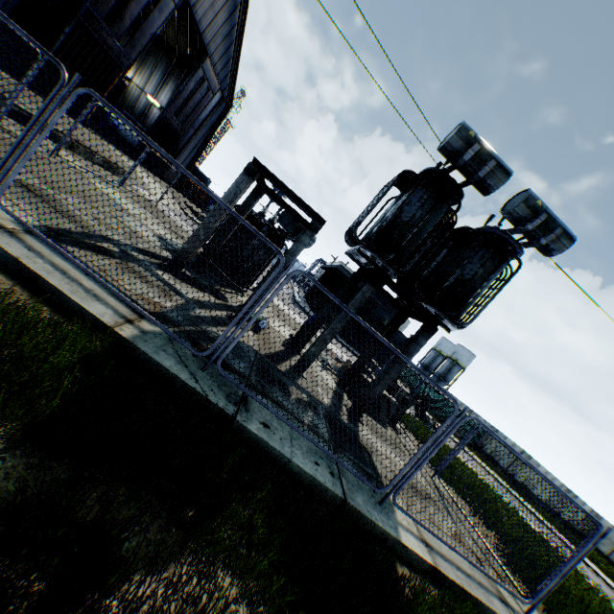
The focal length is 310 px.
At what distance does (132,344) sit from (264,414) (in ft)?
7.29

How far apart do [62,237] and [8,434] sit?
419 cm

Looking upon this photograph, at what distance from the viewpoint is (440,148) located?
300 inches

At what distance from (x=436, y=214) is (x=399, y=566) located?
7700 mm

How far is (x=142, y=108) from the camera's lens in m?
34.1

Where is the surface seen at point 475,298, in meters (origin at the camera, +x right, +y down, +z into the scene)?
(4.82, -0.23, 8.79)

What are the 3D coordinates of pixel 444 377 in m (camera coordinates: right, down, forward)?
(26.98, 13.82, 60.16)

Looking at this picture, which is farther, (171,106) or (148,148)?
(171,106)

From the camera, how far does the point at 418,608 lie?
3516mm

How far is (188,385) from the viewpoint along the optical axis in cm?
413

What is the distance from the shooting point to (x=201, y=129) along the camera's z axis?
32.3 meters

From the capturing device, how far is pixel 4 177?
13.7ft

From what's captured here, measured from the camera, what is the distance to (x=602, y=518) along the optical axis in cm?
3278

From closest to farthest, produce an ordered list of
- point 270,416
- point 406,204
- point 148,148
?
point 270,416, point 406,204, point 148,148

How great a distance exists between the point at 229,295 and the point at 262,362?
14.0 ft

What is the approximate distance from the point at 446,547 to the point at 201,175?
77315mm

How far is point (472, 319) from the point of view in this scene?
8562 mm

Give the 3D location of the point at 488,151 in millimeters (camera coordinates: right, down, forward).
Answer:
(4372, -3749, 7383)

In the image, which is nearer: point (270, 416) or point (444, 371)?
point (270, 416)

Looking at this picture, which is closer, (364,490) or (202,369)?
(202,369)

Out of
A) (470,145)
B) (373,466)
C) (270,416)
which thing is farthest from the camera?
(470,145)

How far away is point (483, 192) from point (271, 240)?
7392 millimetres

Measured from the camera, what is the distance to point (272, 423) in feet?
16.1
